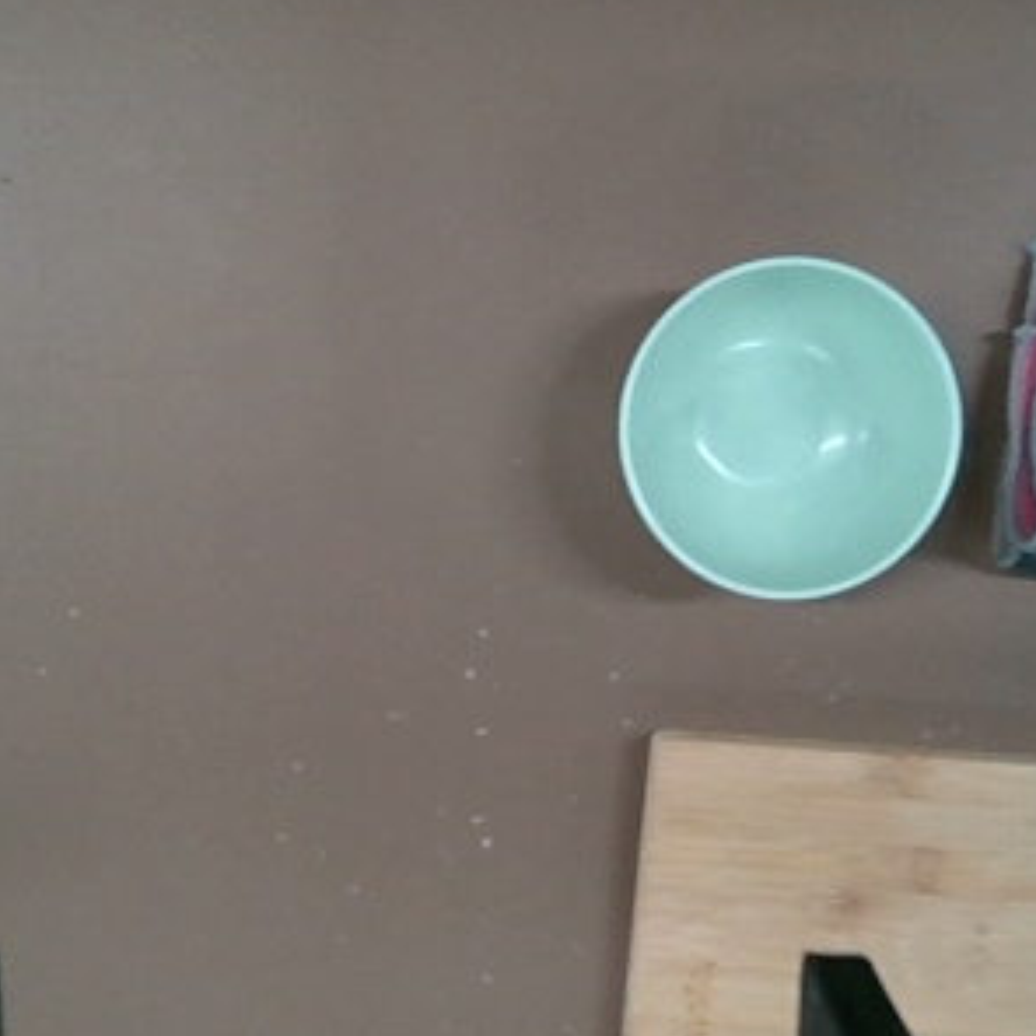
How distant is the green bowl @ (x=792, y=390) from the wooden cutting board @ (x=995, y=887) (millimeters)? 210 mm
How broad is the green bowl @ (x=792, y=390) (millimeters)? 119 mm
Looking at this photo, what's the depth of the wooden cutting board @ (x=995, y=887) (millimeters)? 526 mm
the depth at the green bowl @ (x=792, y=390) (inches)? 20.1 in
